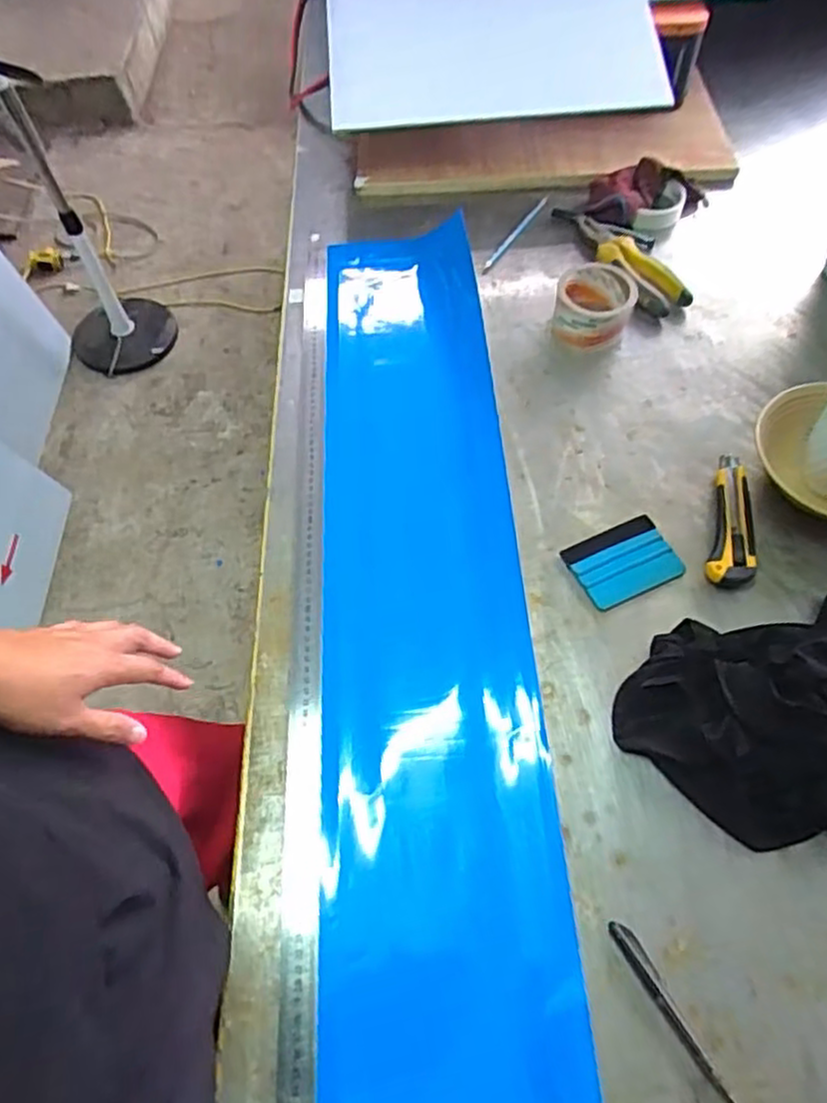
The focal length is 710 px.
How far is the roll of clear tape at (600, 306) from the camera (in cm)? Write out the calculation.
Opposite edges: (594, 262), (594, 351)
Actual size across the line of sight ≈ 10.1 cm
Size in the image = 351 - 262 = 89 px
Depth = focal length · actual size / size in the image = 710 · 10.1 / 89 = 80.6 cm
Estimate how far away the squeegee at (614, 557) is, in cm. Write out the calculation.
Opposite edges: (579, 585), (669, 544)
Actual size across the line of sight ≈ 9.4 cm
Size in the image = √((669 - 579)² + (585 - 544)²) = 99 px
Depth = focal length · actual size / size in the image = 710 · 9.4 / 99 = 67.4 cm
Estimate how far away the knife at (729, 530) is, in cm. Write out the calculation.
Opposite edges: (738, 459), (723, 589)
Actual size across the line of sight ≈ 12.6 cm
Size in the image = √((738 - 723)² + (589 - 459)²) = 131 px
Depth = focal length · actual size / size in the image = 710 · 12.6 / 131 = 68.3 cm
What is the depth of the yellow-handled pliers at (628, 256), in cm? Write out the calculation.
Opposite edges: (579, 214), (672, 312)
Actual size across the line of sight ≈ 16.5 cm
Size in the image = √((672 - 579)² + (312 - 214)²) = 135 px
Depth = focal length · actual size / size in the image = 710 · 16.5 / 135 = 86.8 cm
